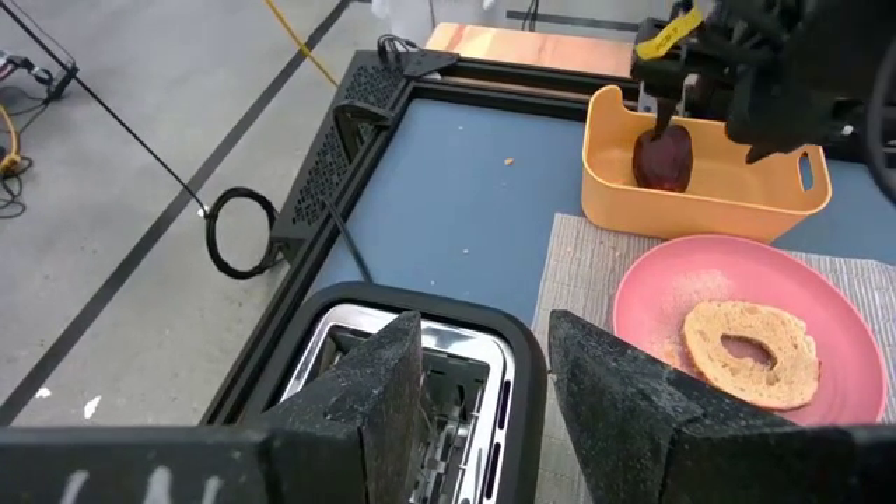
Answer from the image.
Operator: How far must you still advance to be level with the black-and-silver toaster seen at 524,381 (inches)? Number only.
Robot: 2.9
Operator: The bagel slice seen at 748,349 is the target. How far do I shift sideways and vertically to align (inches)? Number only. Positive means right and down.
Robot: (+9.1, +5.6)
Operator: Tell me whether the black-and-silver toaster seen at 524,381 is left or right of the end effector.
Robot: right
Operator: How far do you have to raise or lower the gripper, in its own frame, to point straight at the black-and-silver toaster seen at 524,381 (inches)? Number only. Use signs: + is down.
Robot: +2.6
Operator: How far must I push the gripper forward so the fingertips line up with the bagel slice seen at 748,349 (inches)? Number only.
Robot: 8.8
